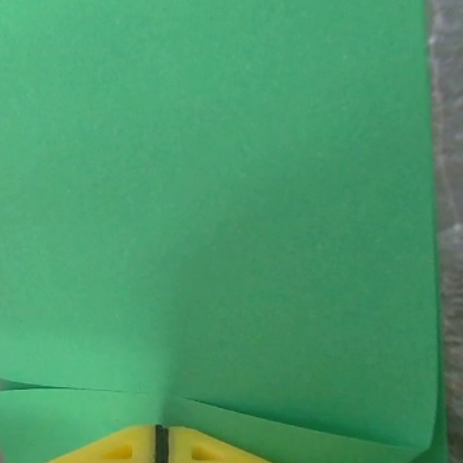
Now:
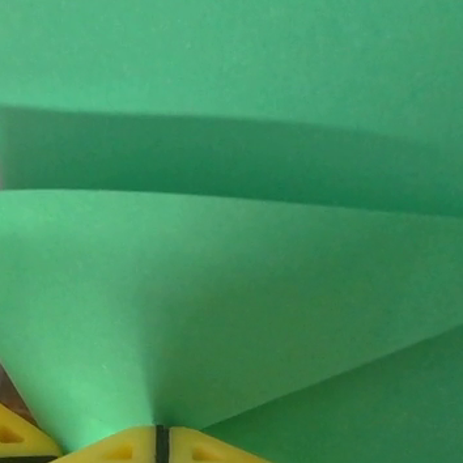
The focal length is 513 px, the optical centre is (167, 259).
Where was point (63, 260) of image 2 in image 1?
out of view
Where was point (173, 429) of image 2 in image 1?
on the gripper
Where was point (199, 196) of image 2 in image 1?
out of view
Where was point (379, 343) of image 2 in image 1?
out of view
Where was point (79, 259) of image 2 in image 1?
out of view
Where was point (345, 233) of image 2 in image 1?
out of view
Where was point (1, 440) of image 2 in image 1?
out of view
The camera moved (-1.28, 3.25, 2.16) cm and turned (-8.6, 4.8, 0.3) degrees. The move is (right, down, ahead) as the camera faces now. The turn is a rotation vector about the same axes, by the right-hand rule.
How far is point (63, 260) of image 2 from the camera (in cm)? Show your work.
Same point in image 1: out of view, so can't triangulate
Depth ≈ 9.7 cm
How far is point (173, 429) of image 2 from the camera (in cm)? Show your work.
Same point in image 1: it moves with the camera, so can't triangulate
Depth ≈ 8.7 cm
